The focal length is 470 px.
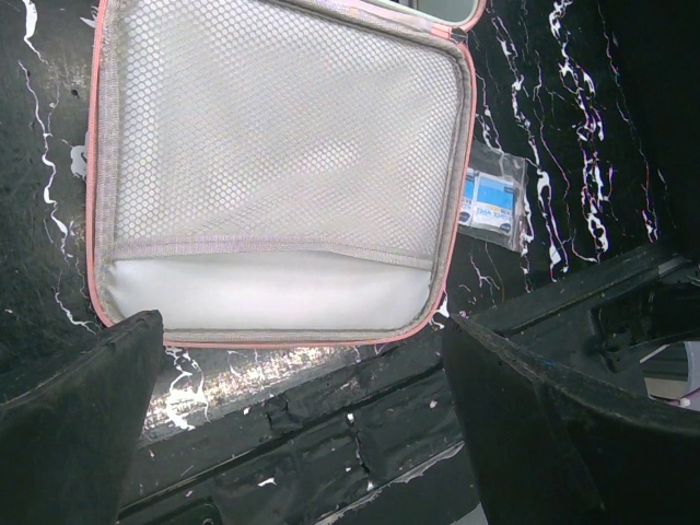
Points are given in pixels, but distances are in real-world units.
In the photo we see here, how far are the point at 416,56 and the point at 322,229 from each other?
0.135 m

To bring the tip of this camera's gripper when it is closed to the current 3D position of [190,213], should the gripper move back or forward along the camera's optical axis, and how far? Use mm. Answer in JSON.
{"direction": "forward", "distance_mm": 131}

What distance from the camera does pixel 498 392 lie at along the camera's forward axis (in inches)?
4.35

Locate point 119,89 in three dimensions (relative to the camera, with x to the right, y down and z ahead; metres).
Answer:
(-0.124, -0.093, 0.244)

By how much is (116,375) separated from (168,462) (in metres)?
0.217

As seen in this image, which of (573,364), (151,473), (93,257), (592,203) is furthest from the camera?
(592,203)

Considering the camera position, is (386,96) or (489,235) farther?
(489,235)

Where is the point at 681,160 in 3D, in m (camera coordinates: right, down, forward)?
(0.377, -0.117, 0.572)

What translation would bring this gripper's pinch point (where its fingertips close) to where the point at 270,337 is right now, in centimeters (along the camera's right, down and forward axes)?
(-3.8, 3.2, 17.0)

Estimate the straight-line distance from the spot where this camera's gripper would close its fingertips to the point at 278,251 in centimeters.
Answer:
16.6

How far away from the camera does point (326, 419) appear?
351 mm

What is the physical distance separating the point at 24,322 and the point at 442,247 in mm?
287

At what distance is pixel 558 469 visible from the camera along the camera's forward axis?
0.086 m

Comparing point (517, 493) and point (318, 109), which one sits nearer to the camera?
point (517, 493)

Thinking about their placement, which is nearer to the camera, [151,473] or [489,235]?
[151,473]

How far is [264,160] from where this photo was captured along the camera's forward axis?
0.966 feet

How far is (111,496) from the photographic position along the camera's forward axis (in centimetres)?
10.7

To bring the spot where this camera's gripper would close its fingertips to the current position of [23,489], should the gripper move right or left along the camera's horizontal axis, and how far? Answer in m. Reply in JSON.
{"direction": "left", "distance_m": 0.038}

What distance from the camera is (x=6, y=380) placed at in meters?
0.084

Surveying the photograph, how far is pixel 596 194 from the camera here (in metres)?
0.535

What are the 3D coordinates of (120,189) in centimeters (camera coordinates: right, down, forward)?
(-13.0, -4.1, 25.7)

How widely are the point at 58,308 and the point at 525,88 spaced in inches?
18.46

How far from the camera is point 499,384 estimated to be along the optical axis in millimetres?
111

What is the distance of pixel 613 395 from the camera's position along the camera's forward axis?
0.089 m

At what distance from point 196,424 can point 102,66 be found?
22.1 cm

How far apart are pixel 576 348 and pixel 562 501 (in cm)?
45.3

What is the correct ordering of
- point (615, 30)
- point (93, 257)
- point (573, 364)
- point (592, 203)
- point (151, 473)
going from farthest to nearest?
1. point (615, 30)
2. point (592, 203)
3. point (573, 364)
4. point (151, 473)
5. point (93, 257)
